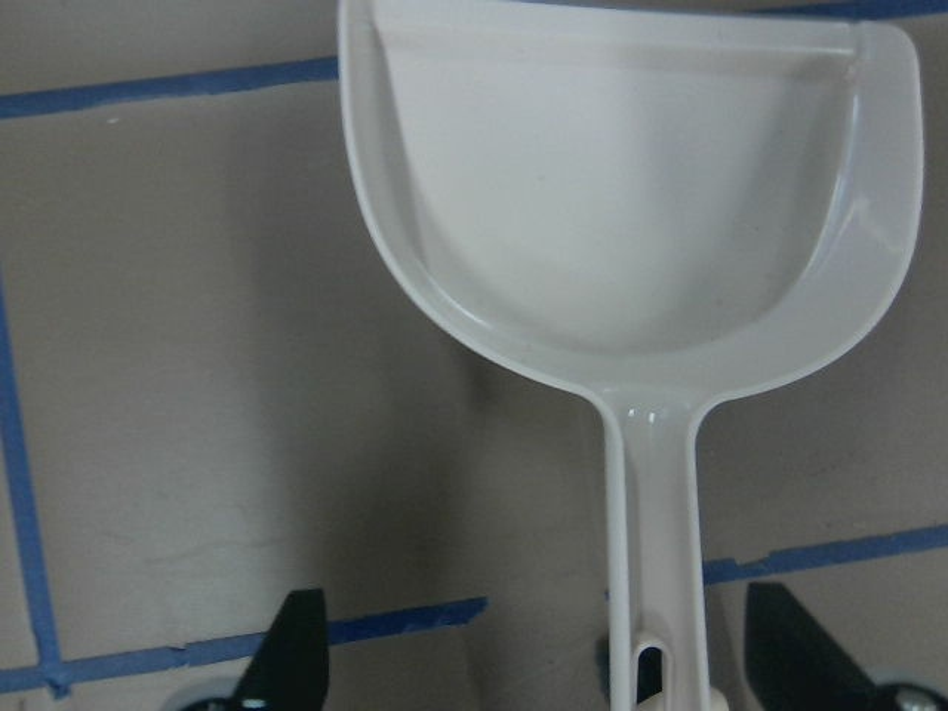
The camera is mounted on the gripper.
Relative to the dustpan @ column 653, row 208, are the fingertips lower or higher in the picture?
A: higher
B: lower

B

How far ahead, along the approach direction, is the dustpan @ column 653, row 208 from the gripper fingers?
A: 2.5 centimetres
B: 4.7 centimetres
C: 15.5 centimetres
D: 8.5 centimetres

C

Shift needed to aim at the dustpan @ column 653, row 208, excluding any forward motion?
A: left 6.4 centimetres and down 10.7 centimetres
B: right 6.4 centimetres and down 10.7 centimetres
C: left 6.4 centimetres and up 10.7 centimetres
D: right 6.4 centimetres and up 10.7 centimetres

D

